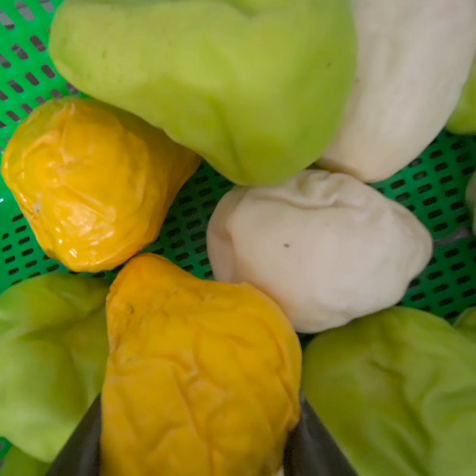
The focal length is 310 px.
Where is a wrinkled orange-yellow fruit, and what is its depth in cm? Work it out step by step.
Location: (204, 360)
Edge pixels: (105, 377), (300, 383)
Apparent size = √((300 - 105)² + (383 - 377)²) = 195 px
Physical size ≈ 4.8 cm
Depth = focal length × physical size / apparent size = 310 × 4.8 / 195 = 7.6 cm
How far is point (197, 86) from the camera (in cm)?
8.1
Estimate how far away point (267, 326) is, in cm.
8.0
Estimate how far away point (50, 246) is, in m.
0.11
